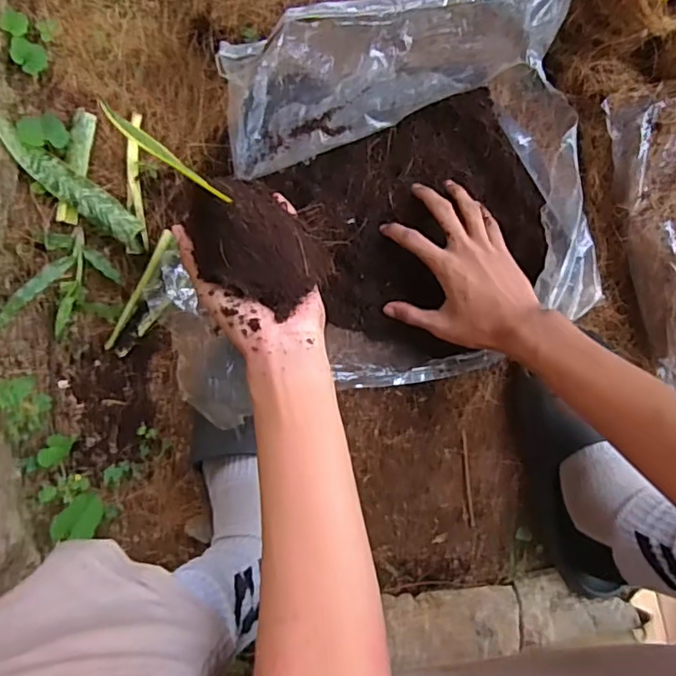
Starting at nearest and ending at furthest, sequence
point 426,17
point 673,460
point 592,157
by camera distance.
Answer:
point 673,460 < point 426,17 < point 592,157

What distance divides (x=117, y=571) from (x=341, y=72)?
480 millimetres

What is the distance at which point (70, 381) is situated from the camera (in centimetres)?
58.9

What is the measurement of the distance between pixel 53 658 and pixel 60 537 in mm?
280

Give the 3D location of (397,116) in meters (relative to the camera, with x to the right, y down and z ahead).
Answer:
(0.060, -0.214, 0.539)

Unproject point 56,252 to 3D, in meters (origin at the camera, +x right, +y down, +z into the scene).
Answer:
(-0.262, -0.083, 0.568)

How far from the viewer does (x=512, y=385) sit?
596 mm

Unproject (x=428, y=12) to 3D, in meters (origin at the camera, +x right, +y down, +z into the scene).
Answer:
(0.084, -0.296, 0.503)

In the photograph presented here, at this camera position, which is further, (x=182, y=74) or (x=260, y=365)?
(x=182, y=74)

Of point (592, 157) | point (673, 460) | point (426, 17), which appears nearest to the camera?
point (673, 460)

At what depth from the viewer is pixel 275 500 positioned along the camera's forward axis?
37.9 centimetres

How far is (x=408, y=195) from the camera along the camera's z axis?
22.19 inches

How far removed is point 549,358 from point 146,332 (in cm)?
38.5

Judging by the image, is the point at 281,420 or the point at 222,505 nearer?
the point at 281,420

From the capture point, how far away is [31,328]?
0.579 meters

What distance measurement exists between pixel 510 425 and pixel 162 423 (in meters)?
0.365

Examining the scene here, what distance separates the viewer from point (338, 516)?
0.370 metres

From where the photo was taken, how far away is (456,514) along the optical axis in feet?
1.992

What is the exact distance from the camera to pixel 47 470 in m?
0.595

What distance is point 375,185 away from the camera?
0.568 metres

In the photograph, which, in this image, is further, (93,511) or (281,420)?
(93,511)

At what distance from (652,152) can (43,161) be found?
574 mm

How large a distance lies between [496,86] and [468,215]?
0.518 ft
